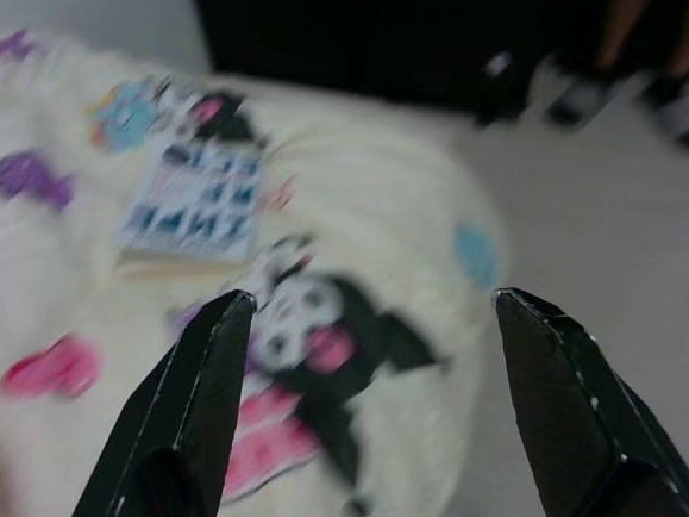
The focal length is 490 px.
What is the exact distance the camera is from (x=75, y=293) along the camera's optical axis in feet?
1.58

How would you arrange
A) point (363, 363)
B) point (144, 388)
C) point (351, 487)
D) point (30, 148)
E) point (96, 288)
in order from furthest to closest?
1. point (30, 148)
2. point (96, 288)
3. point (363, 363)
4. point (351, 487)
5. point (144, 388)

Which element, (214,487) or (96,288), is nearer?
(214,487)

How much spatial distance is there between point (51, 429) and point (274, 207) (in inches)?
11.96

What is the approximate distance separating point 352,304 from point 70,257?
1.018 feet

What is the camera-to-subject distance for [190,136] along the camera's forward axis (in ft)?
2.09

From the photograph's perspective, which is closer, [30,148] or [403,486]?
[403,486]

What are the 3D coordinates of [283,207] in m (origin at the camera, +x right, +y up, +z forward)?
(-0.069, 0.058, 0.554)

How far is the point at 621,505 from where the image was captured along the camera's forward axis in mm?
71

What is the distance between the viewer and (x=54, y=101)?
0.70 m

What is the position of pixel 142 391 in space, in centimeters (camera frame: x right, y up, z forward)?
(-3.2, -2.1, 7.7)

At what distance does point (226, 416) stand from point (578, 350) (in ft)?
0.21

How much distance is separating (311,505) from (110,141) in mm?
535

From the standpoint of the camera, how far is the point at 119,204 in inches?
21.32

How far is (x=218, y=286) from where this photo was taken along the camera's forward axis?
1.596 feet

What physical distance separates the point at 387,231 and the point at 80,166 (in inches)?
15.99

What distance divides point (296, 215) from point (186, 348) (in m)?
0.46

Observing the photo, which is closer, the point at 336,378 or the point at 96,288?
the point at 336,378

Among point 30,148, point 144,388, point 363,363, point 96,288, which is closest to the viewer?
point 144,388

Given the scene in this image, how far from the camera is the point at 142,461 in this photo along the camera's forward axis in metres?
0.07

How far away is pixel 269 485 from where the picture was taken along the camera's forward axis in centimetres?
35.2

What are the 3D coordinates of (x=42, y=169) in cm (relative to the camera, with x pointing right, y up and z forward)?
(-37.4, 11.0, 59.3)

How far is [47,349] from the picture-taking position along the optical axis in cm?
41.5
